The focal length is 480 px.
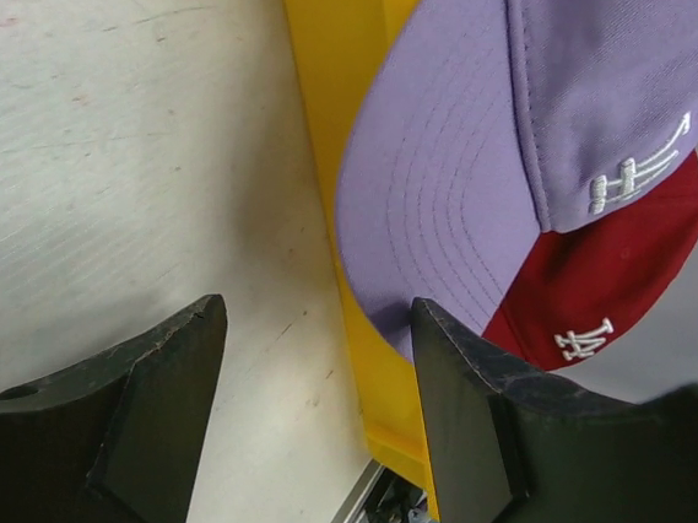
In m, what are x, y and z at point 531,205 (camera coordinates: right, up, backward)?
(0.064, 0.020, -0.170)

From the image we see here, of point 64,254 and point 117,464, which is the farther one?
point 64,254

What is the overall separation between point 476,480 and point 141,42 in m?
0.135

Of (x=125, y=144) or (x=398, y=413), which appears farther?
(x=398, y=413)

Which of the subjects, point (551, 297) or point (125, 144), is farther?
point (551, 297)

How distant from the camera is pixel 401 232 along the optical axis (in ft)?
0.484

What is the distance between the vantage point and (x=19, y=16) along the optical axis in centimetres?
10.5

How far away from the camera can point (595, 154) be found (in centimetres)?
15.9

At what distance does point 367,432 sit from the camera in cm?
29.6

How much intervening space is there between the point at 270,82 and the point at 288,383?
13.3 centimetres

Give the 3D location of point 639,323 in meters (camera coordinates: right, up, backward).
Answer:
(0.351, -0.075, -0.589)

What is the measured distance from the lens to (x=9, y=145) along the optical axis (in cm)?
10.9

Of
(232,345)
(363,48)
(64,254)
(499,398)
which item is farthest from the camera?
(232,345)

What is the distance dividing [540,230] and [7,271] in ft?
0.559

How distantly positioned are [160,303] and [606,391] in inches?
27.17

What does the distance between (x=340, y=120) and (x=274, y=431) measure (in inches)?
5.64

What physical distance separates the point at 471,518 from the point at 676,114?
14.5 centimetres

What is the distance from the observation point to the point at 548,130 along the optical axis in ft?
0.493

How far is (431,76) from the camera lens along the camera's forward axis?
0.135 meters

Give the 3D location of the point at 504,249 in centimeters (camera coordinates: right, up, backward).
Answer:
(5.5, 0.4, -17.3)

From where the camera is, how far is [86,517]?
7.2 cm

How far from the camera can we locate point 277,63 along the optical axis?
0.175 meters

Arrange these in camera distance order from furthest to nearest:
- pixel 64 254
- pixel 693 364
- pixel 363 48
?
pixel 693 364 > pixel 363 48 > pixel 64 254
